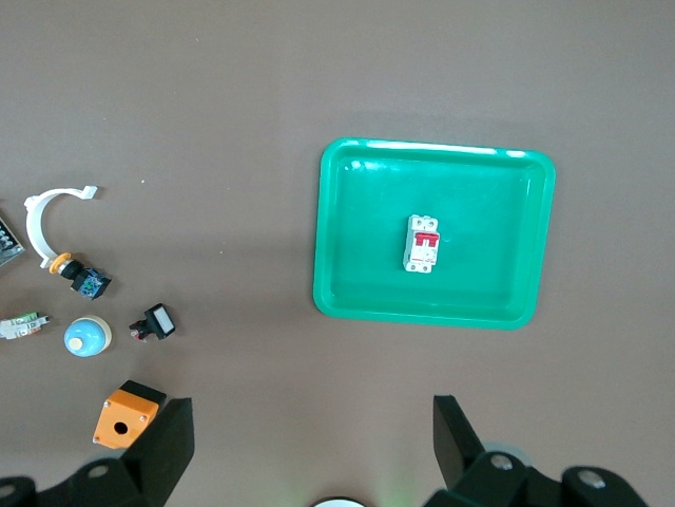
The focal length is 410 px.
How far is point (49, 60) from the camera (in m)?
0.589
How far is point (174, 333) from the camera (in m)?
0.657
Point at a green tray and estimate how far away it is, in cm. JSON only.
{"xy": [332, 296], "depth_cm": 62.9}
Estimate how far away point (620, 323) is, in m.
0.631
